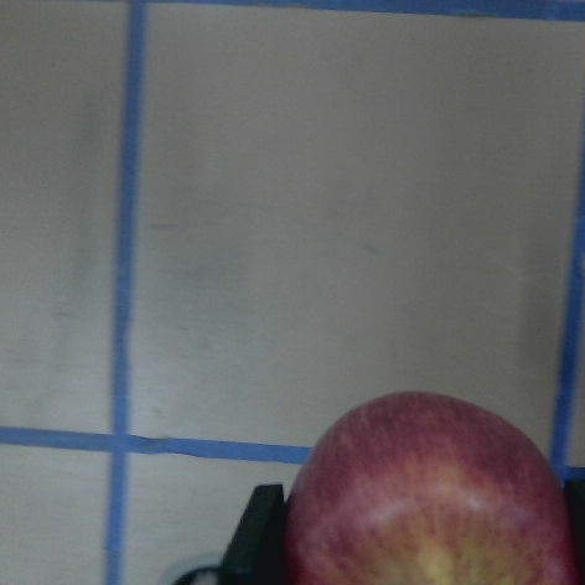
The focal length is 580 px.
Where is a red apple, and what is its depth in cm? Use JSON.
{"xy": [422, 496], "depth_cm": 13.2}
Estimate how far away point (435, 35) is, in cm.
29.0
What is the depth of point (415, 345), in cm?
30.6
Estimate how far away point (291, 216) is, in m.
0.301
